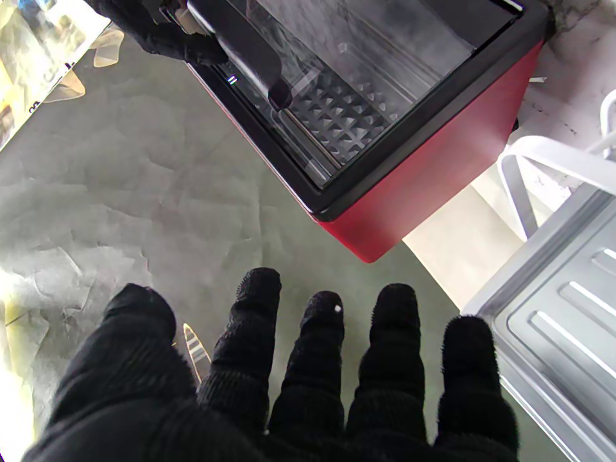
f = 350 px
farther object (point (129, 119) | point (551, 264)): point (129, 119)
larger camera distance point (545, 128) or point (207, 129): point (207, 129)
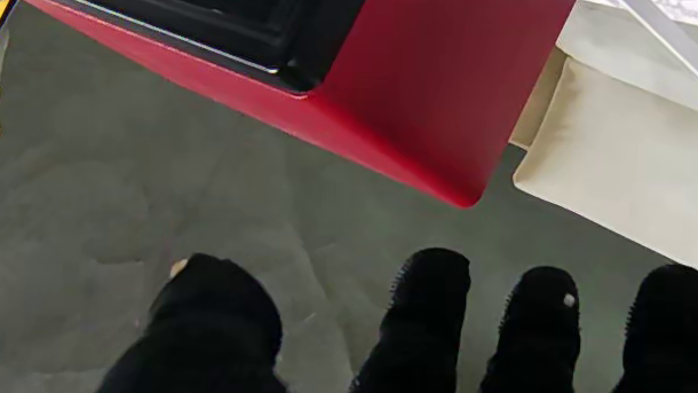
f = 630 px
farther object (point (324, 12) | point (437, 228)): point (437, 228)
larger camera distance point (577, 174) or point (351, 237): point (351, 237)
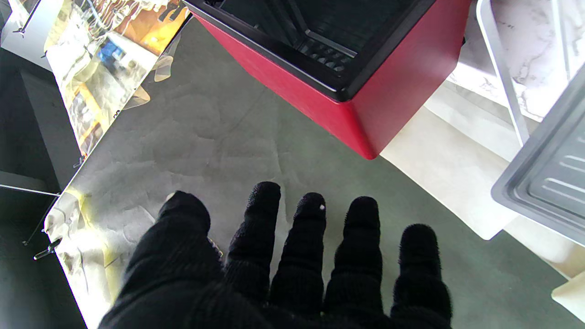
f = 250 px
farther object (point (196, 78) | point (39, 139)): point (39, 139)
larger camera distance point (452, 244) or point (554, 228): point (452, 244)
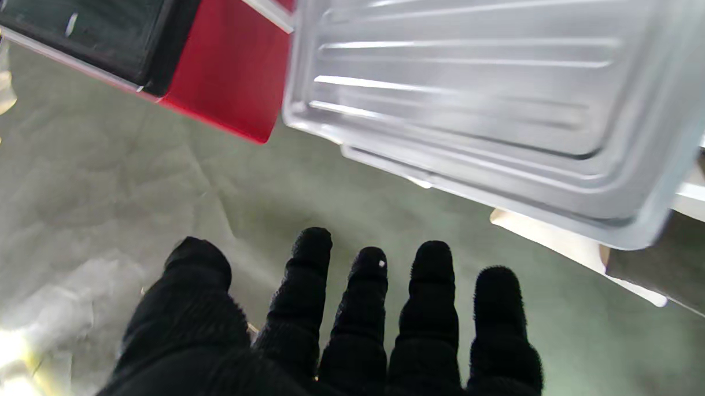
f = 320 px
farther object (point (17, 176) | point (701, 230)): point (17, 176)
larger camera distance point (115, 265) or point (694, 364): point (115, 265)
